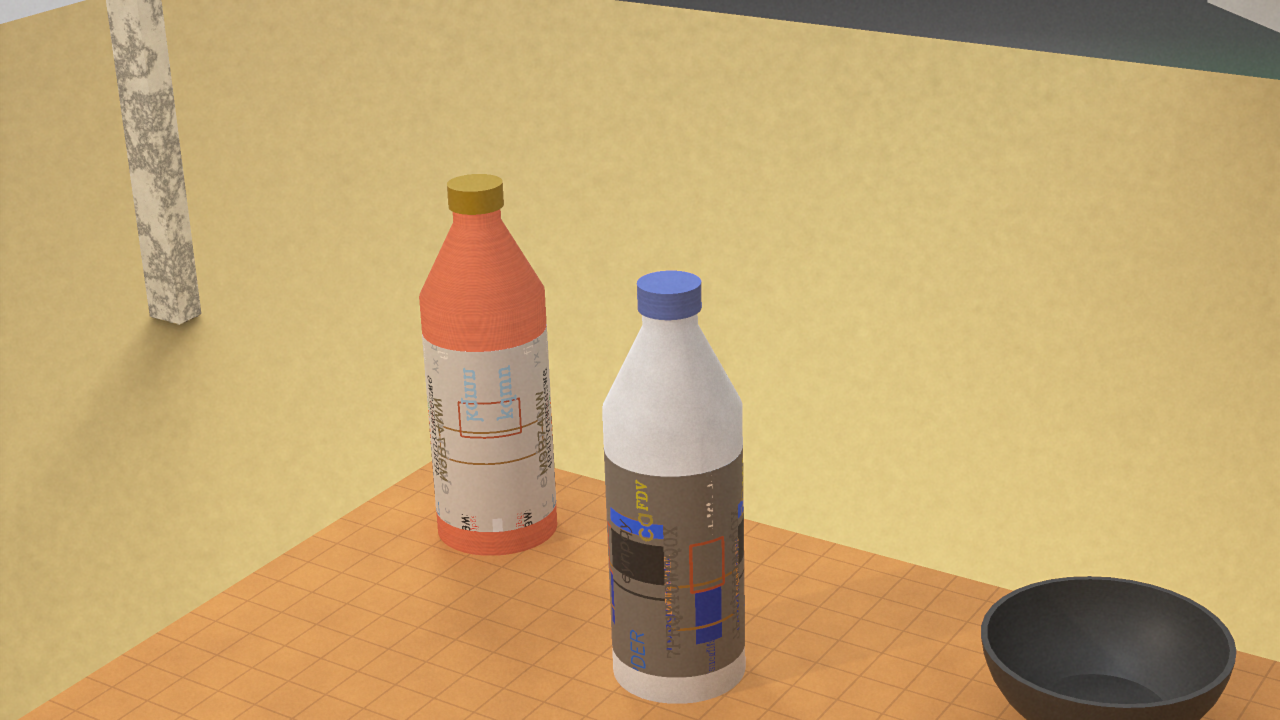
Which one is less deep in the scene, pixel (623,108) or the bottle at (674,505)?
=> bottle at (674,505)
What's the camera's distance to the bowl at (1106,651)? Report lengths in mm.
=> 984
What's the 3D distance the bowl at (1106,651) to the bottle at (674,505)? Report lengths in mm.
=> 233
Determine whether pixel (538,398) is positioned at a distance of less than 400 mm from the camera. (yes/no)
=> No
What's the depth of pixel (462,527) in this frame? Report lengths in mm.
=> 1116
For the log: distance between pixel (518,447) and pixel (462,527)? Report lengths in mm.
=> 59
